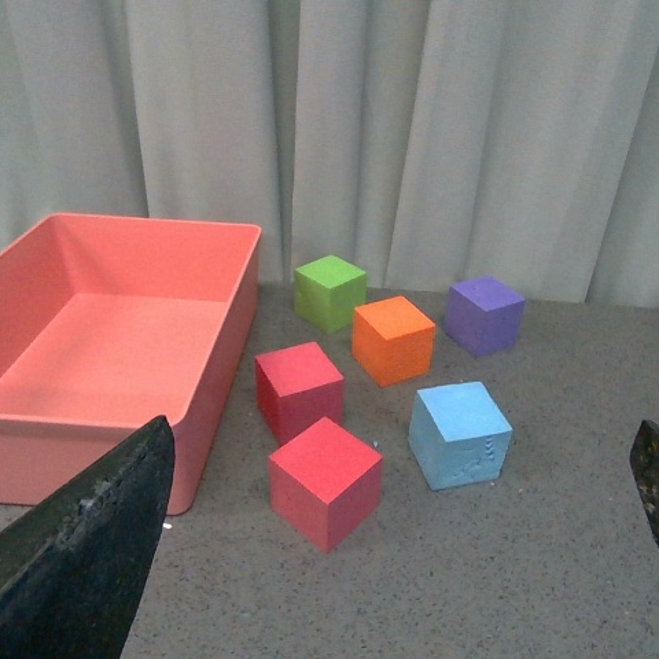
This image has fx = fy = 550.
- The gripper tips — how far from the plain blue block at (460, 431)?
(A) 1040 millimetres
(B) 333 millimetres
(C) 588 millimetres
- B
- The gripper tips — how far from the orange block at (393, 335)?
(A) 864 millimetres
(B) 426 millimetres
- B
- The gripper tips — how far from the red block at (326, 474)?
(A) 289 millimetres
(B) 608 millimetres
- A
